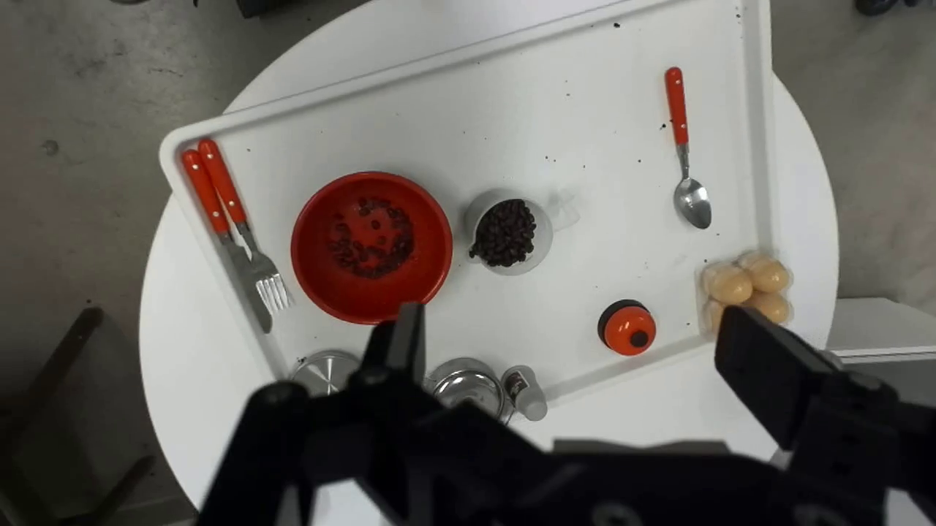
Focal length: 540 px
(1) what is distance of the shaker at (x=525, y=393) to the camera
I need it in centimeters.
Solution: 63.8 cm
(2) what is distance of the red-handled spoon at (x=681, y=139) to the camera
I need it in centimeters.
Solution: 62.6 cm
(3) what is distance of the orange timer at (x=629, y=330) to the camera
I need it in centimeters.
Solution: 65.4 cm
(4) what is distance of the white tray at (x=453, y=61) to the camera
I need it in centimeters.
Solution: 54.8 cm
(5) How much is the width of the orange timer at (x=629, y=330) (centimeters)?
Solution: 6.9 cm
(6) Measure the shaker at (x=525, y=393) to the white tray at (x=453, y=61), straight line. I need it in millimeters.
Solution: 382 mm
